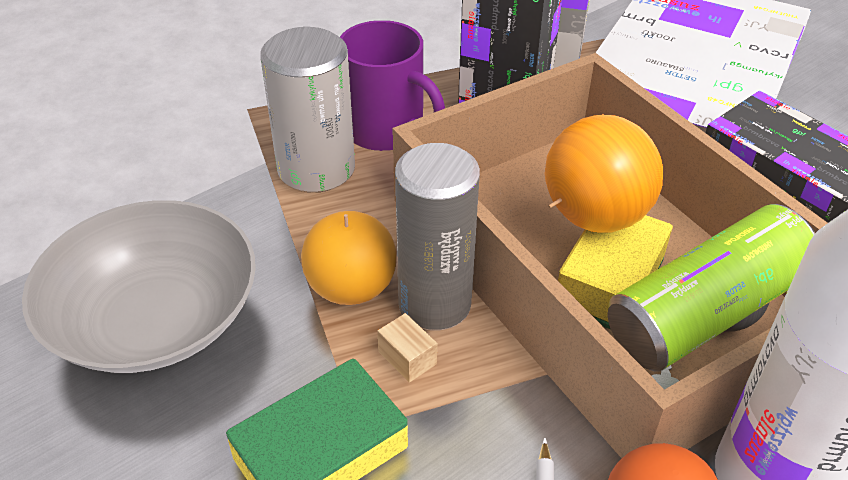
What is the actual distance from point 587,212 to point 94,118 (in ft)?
5.382

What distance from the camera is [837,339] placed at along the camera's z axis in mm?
409

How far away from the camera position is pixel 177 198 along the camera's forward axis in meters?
1.785

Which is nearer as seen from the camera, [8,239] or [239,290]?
[239,290]

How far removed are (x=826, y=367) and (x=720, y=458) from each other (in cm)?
13.8

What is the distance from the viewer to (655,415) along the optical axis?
0.500 metres

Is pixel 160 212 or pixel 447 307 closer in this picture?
pixel 447 307

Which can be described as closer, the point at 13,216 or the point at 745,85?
the point at 745,85

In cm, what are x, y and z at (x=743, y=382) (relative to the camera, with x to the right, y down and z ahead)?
(19.5, 8.7, 53.6)

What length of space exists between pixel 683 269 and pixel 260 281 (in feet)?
1.014

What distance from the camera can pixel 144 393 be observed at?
1.928 feet

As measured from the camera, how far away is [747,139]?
662 mm

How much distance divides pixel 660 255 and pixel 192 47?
1783 millimetres

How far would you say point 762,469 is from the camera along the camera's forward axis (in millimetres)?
494

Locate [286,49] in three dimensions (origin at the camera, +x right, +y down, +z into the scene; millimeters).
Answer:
(-104, -144, 662)

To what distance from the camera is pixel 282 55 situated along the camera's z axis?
2.152ft

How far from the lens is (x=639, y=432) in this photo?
20.55 inches

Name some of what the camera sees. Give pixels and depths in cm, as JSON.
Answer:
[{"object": "book", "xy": [705, 51], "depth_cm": 84.4}, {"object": "mug", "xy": [386, 85], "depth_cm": 72.1}]
